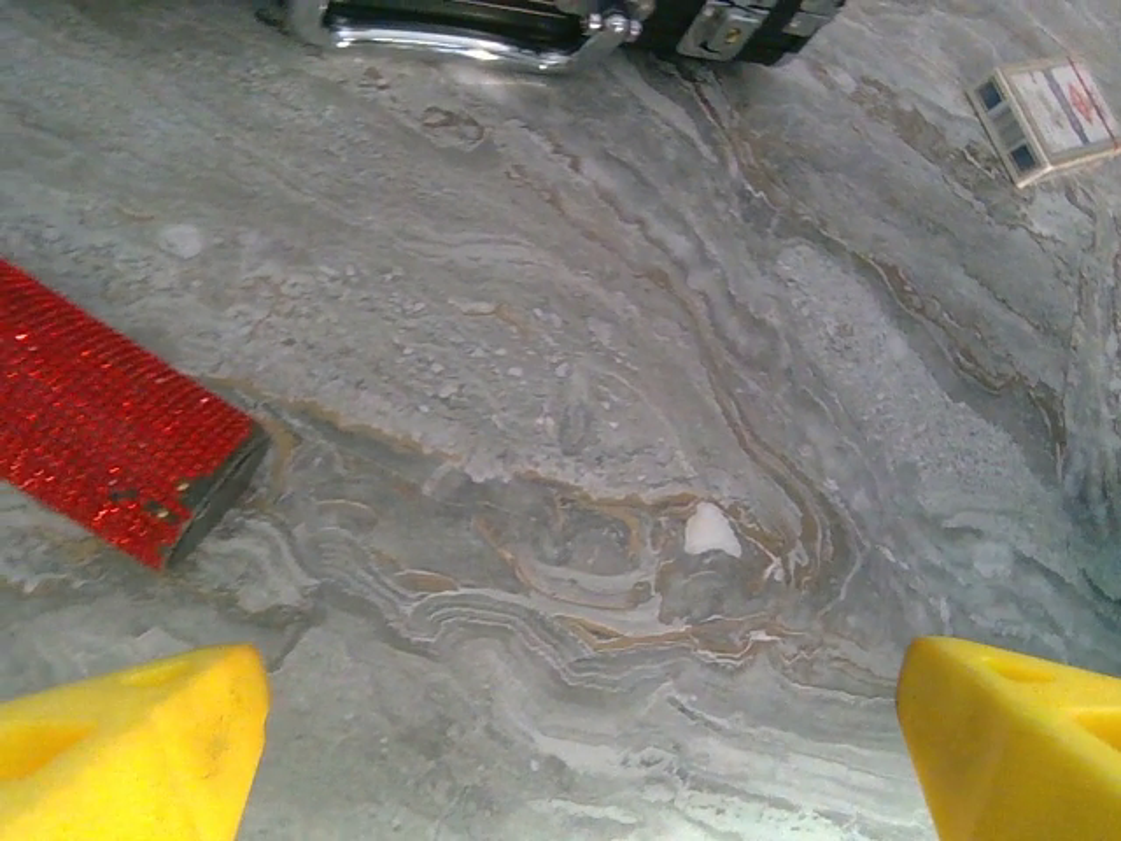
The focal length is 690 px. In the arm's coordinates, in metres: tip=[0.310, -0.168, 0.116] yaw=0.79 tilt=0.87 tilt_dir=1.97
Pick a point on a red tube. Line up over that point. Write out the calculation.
Red tube: at (105, 438)
Going straight down, the gripper lands at: (423, 671)
Error right in the image ≈ -0.075 m
Error up in the image ≈ 0.045 m
Image right, in the arm's axes = (cos(yaw), sin(yaw)) = (cos(0.79), sin(0.79)) = (0.704, 0.710)
Image up, in the arm's axes = (-sin(yaw), cos(yaw)) = (-0.710, 0.704)
Move = error right × image right + error up × image up = -0.075 × (0.704, 0.710) + 0.045 × (-0.710, 0.704) = (-0.085, -0.022) m
Target = tip + move = (0.310, -0.168) + (-0.085, -0.022) = (0.225, -0.190) m
Length of the move = √((-0.085)² + (-0.022)²) = 0.088 m
Already lined up (within 0.02 m)? 0.088 ≥ 0.02, so no
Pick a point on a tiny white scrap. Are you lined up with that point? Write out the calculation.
Tiny white scrap: at (710, 530)
Going straight down, the gripper lands at: (423, 671)
Error right in the image ≈ 0.091 m
Error up in the image ≈ 0.044 m
Image right, in the arm's axes = (cos(yaw), sin(yaw)) = (cos(0.79), sin(0.79)) = (0.704, 0.710)
Image up, in the arm's axes = (-sin(yaw), cos(yaw)) = (-0.710, 0.704)
Move = error right × image right + error up × image up = 0.091 × (0.704, 0.710) + 0.044 × (-0.710, 0.704) = (0.033, 0.096) m
Target = tip + move = (0.310, -0.168) + (0.033, 0.096) = (0.343, -0.072) m
Length of the move = √(0.033² + 0.096²) = 0.102 m
Lined up (within 0.02 m)? 0.102 ≥ 0.02, so no
